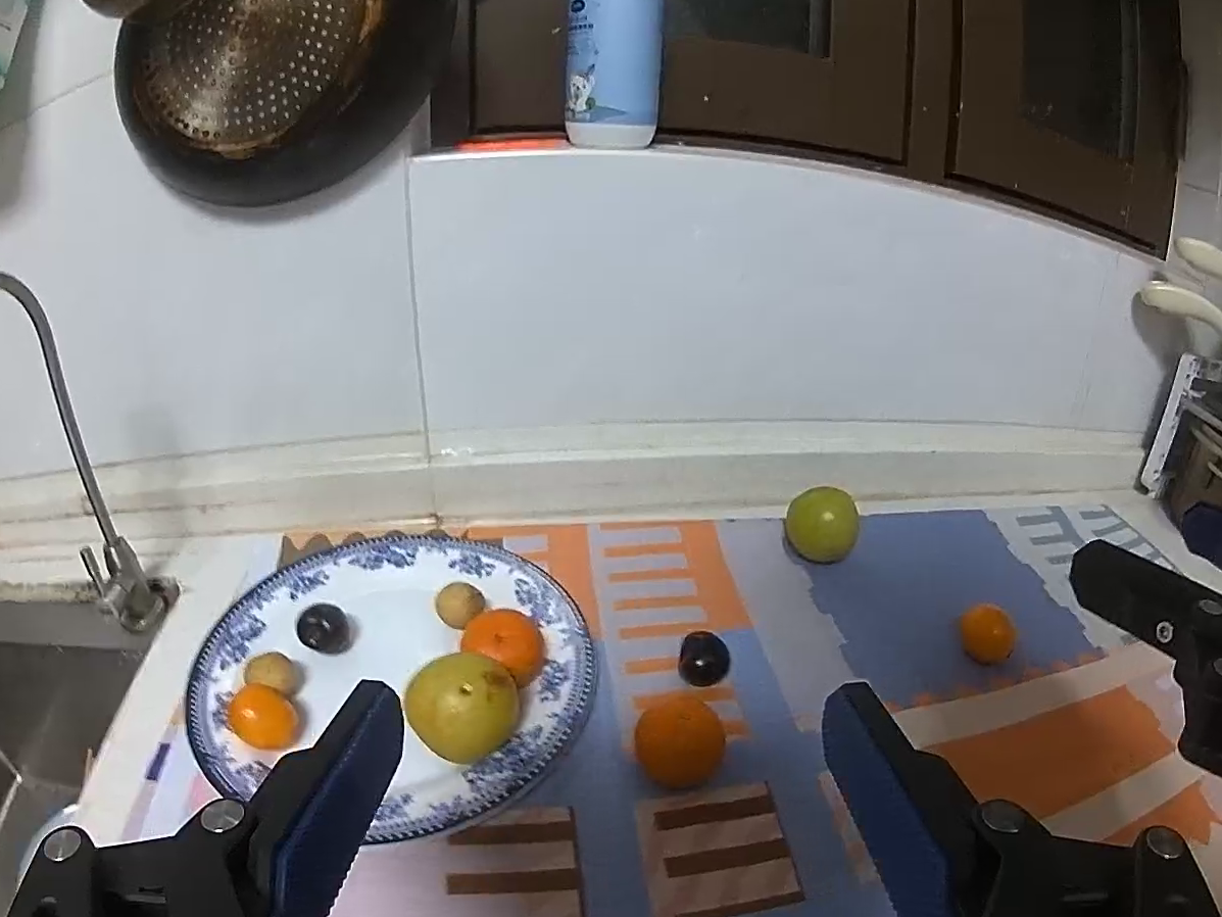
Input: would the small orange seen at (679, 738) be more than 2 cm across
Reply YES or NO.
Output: YES
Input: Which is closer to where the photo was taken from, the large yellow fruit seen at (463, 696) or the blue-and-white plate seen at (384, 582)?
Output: the large yellow fruit
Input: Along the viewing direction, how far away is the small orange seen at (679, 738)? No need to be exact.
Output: 25 cm
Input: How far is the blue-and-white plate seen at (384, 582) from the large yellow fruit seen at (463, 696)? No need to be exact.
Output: 15 cm
